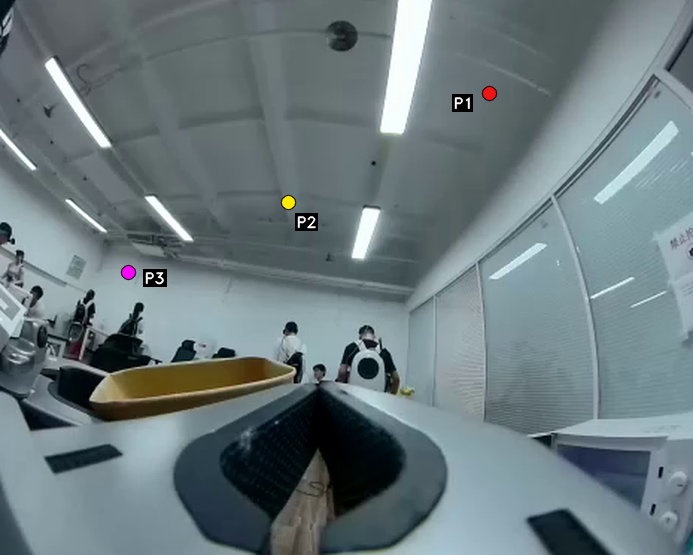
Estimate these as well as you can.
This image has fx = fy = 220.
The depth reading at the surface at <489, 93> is 5.3 ft.
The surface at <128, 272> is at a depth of 12.2 ft.
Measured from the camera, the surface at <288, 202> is 11.0 ft away.
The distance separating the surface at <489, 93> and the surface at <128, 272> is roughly 22.3 ft.
